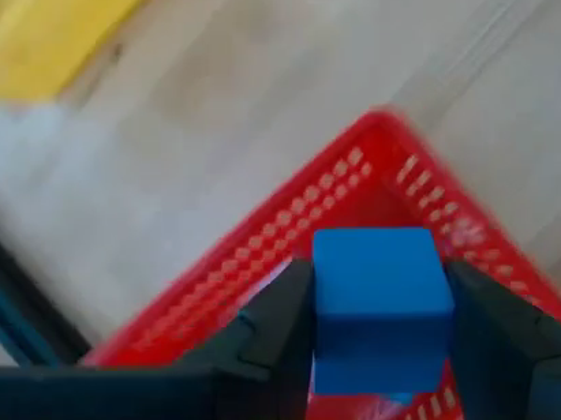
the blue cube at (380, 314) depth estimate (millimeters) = 86
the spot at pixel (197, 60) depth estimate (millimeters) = 225
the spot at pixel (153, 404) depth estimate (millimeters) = 37
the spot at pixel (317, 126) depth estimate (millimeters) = 210
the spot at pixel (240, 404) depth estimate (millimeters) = 45
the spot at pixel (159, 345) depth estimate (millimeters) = 211
